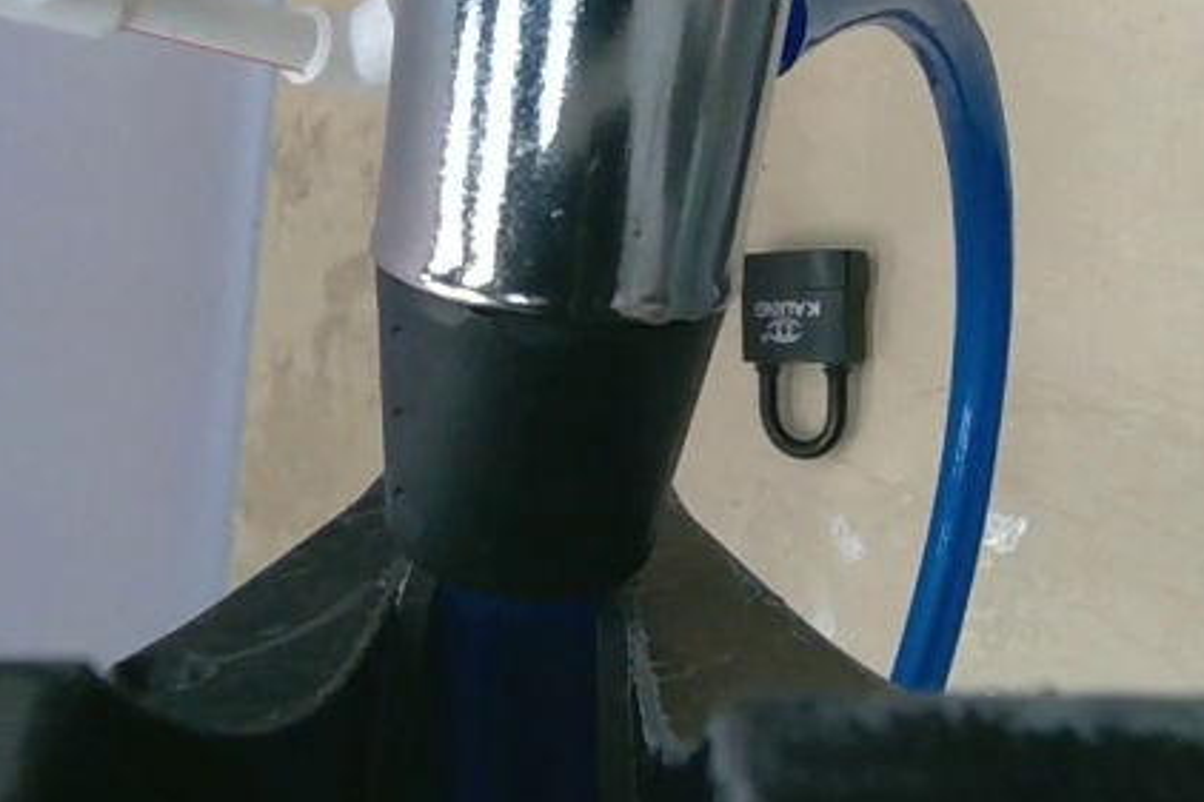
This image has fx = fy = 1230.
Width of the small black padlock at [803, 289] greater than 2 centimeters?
yep

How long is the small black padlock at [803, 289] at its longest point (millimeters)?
Roughly 88 millimeters at its longest.

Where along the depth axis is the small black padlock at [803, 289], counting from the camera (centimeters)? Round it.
I'd estimate 51 centimeters.

